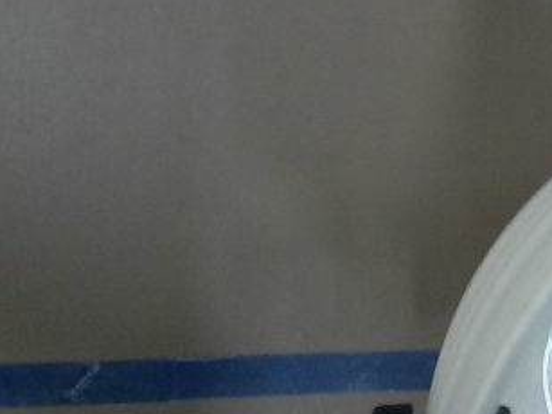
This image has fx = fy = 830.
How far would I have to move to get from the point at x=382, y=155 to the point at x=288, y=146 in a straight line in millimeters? 20 mm
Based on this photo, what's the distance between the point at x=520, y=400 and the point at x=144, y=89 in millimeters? 107 mm
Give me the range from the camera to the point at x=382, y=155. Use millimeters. 177 mm
